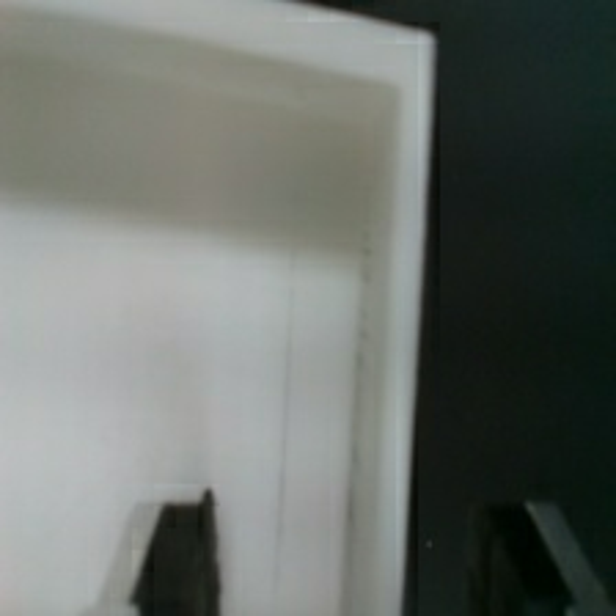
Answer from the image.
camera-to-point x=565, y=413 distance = 7 in
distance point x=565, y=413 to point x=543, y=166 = 2 in
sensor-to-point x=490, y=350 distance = 7 in
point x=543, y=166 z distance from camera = 7 in
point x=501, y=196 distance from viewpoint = 7 in
